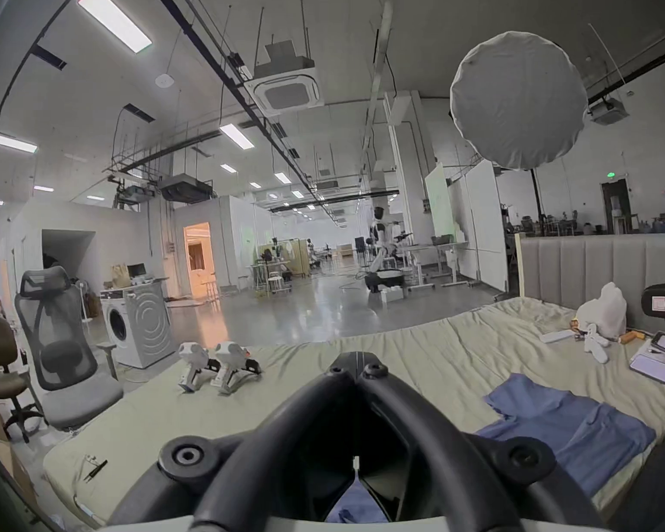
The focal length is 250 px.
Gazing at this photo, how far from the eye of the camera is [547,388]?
43.6 cm

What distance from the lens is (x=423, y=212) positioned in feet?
19.24

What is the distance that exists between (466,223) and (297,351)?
11.840 ft

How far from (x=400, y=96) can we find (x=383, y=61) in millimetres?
810

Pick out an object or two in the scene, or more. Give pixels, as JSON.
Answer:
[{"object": "shirt", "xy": [568, 423]}]

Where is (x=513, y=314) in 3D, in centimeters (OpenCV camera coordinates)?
(88.3, 25.9, 97.2)

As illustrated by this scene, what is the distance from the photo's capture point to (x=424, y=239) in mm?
5820

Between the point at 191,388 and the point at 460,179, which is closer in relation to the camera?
the point at 191,388

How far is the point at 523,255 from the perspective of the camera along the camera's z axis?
1.12 meters

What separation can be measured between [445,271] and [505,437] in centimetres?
528.2

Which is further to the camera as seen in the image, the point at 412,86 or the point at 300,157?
the point at 300,157

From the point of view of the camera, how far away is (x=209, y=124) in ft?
18.35

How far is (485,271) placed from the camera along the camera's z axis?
316.8 cm

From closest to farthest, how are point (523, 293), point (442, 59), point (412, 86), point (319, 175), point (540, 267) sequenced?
point (540, 267), point (523, 293), point (442, 59), point (412, 86), point (319, 175)

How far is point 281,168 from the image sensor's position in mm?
7694

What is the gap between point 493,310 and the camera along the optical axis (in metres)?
1.11

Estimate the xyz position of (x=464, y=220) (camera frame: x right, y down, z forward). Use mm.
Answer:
(2237, -760, 3700)

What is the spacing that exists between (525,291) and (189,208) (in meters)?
8.63
